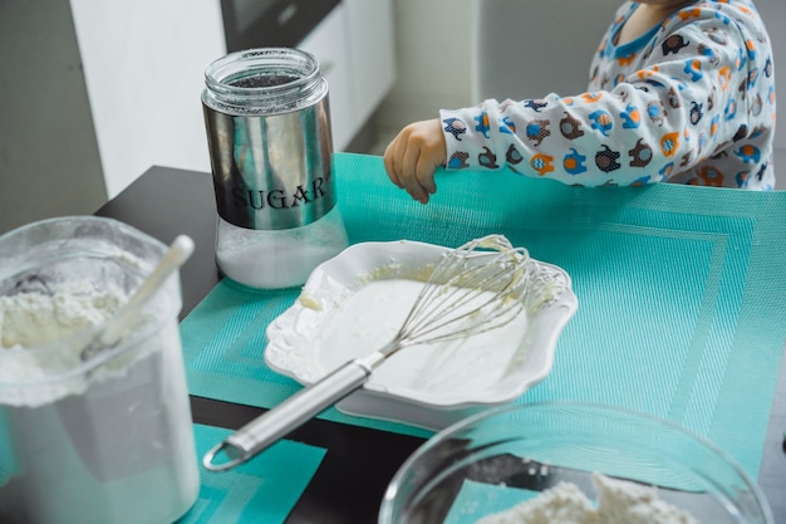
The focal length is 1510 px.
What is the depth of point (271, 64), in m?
1.070
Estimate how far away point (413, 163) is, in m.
1.165
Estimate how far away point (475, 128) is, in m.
1.169
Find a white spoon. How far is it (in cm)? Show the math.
Pixel: (141, 295)
Endpoints: (86, 360), (190, 238)
Apparent size = sqrt((190 - 86)^2 + (360 - 238)^2) = 160 px
True size: about 8.6 cm
Depth = focal length * true size / apparent size = 1510 * 8.6 / 160 = 81.2 cm
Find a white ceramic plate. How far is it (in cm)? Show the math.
Pixel: (413, 393)
Endpoints: (268, 328), (554, 348)
Apparent size = sqrt((554 - 268)^2 + (348 - 328)^2) = 287 px
True size: about 18.6 cm
Depth = focal length * true size / apparent size = 1510 * 18.6 / 287 = 97.9 cm
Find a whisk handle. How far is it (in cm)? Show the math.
Pixel: (290, 414)
Endpoints: (206, 468), (383, 354)
Apparent size = sqrt((383 - 206)^2 + (468 - 354)^2) = 211 px
True size: about 12.0 cm
Depth = focal length * true size / apparent size = 1510 * 12.0 / 211 = 85.9 cm
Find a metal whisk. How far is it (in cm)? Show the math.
Pixel: (431, 318)
Endpoints: (210, 469), (526, 253)
Apparent size = sqrt((526 - 210)^2 + (469 - 253)^2) = 383 px
True size: about 25.8 cm
Depth = focal length * true size / apparent size = 1510 * 25.8 / 383 = 101.7 cm
